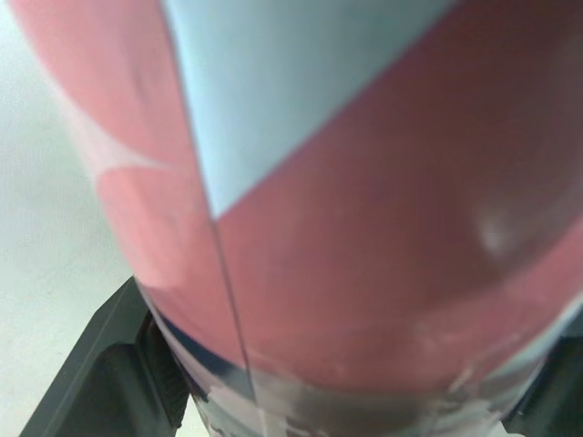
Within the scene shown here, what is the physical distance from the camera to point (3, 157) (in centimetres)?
11.1

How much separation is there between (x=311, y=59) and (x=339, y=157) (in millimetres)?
10

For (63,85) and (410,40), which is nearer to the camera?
(410,40)

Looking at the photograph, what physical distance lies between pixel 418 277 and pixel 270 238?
19 mm

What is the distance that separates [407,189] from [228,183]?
20 mm

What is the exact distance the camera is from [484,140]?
0.04 m

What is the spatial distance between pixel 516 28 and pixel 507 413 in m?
0.06

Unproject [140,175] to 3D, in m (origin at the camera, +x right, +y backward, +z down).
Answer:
(-0.021, -0.050, -0.006)

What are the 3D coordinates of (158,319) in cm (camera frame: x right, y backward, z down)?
(-2.4, -6.3, 1.8)

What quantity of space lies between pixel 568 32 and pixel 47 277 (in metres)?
0.14

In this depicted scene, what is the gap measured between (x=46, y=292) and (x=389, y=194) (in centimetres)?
11.8

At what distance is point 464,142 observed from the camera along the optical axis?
41mm

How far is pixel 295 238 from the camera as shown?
44mm

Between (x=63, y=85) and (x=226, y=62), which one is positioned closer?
(x=226, y=62)

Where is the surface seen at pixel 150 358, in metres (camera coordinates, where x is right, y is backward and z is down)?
(-0.025, -0.063, 0.025)

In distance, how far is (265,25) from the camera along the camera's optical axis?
3.4cm

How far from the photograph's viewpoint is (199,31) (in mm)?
35

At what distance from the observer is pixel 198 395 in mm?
65

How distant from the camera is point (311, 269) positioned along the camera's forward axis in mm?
46

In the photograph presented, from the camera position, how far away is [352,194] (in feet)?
0.13
